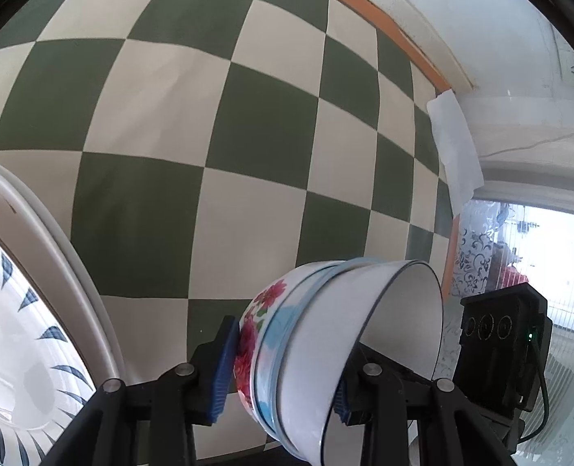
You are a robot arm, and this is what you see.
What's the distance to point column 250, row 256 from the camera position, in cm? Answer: Its depth is about 16.1 cm.
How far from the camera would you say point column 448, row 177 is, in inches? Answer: Depth: 12.7 in.
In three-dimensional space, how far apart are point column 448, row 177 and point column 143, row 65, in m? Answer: The distance is about 0.399 m.
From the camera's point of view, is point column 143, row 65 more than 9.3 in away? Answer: No
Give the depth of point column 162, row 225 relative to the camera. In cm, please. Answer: It's roughly 13.0 cm from the lens.
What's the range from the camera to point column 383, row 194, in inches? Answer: Maybe 9.2 in.
